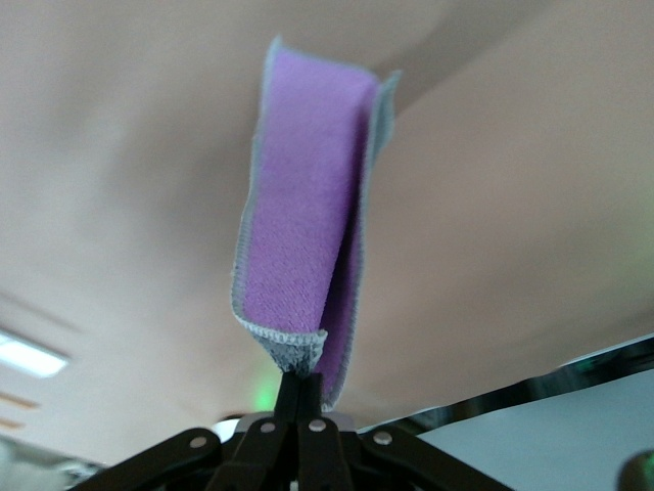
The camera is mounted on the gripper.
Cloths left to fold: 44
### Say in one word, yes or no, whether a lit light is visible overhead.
Yes

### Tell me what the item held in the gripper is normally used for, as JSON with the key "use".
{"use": "wiping and drying surfaces"}

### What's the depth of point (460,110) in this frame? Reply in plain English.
Point (460,110) sits about 40.5 cm away.

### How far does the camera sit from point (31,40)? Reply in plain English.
Approximately 38.5 cm.

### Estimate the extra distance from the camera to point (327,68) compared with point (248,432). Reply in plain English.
Around 21.8 cm deeper.

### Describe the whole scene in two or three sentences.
A black gripper holds up a folded purple cloth with grey-blue stitched edges. Behind it is a pale, blurry ceiling with a bright rectangular light at the left. A dark strip and a pale blue-grey surface are at the lower right.

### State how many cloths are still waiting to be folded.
There are 44 cloths left to fold.

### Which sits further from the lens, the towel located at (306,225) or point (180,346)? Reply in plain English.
It would be point (180,346).

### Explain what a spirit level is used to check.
A spirit level is used to check whether a surface is perfectly horizontal or vertical.

